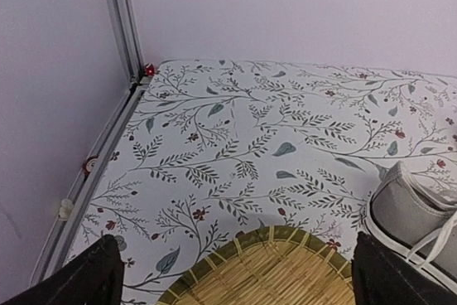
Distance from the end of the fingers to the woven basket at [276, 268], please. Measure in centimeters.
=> 15.2 centimeters
